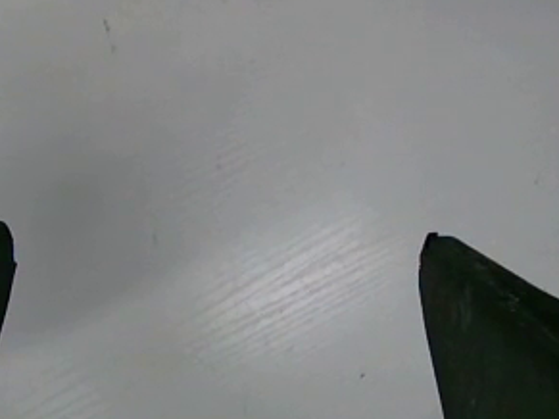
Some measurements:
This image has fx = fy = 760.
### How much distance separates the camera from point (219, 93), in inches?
15.3 inches

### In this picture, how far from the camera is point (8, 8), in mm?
331 millimetres

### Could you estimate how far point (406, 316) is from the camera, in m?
0.469 metres

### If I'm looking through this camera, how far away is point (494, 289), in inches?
4.4 inches

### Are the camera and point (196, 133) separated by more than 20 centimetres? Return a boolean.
True

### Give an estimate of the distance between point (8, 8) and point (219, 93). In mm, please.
113 millimetres

